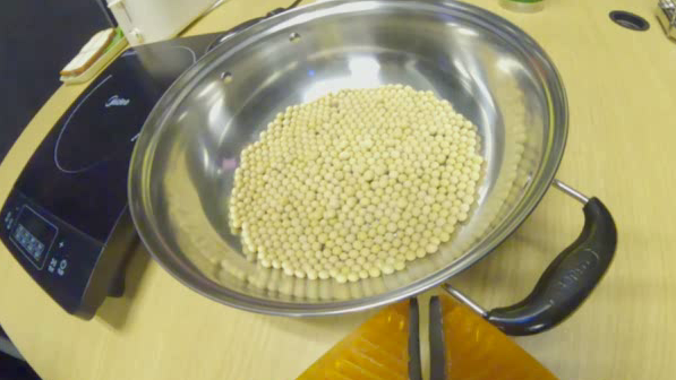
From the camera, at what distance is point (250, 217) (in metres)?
0.246

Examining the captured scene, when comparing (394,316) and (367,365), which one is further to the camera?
(394,316)

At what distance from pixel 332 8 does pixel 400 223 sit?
203mm

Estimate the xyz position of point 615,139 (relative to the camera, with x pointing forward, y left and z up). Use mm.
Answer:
(221, -212, 41)

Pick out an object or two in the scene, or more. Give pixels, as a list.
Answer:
- black induction cooktop (82, 169)

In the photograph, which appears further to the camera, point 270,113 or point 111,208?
point 270,113

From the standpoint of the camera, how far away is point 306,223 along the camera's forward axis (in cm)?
23.4

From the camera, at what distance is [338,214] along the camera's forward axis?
0.232 metres

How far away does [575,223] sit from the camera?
195mm

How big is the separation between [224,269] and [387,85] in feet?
0.638

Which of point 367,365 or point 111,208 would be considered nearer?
point 367,365

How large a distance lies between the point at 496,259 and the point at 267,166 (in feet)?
0.569

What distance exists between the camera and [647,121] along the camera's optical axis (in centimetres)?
22.0

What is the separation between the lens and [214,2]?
0.608 meters

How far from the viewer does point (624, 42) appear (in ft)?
0.939

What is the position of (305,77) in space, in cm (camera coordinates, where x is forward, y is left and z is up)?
(29.3, 3.0, 10.5)

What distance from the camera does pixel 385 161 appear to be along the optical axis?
0.242m

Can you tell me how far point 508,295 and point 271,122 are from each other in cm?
22.5
